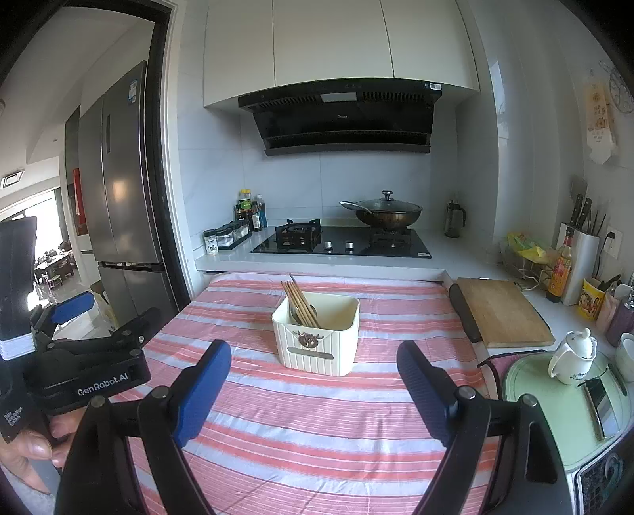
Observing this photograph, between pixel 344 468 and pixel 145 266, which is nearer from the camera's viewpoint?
pixel 344 468

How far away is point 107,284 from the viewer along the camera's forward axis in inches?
49.09

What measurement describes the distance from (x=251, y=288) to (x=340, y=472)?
67.6cm

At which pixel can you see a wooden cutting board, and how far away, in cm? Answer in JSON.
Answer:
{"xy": [501, 312], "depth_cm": 47.9}

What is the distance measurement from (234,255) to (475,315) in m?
0.93

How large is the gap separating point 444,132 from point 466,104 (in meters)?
0.25

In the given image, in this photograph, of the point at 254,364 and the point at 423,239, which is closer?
the point at 254,364

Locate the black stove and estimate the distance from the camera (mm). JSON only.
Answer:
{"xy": [340, 244], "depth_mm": 1064}

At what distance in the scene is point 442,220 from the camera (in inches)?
48.46

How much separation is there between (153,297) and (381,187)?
139.0cm

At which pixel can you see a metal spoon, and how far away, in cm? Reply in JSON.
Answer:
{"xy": [295, 314], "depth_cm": 54.5}

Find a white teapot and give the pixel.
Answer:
(572, 356)

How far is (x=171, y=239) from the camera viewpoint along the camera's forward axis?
0.91 meters

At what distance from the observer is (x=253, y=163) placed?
134.2cm

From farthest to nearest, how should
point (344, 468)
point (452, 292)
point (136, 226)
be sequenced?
1. point (136, 226)
2. point (452, 292)
3. point (344, 468)

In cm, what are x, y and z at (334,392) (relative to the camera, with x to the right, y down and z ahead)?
(4.1, 23.2, 43.6)

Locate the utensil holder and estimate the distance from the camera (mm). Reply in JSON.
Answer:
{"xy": [317, 340], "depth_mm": 444}

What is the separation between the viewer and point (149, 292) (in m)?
1.11

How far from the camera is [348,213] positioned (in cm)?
135.9

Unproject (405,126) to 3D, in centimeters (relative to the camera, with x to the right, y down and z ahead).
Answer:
(44.6, -70.6, 95.8)

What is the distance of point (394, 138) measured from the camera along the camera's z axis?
1039 mm

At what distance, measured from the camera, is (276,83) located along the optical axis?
0.80 metres

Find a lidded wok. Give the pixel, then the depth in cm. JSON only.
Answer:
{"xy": [386, 211], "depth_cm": 92.1}
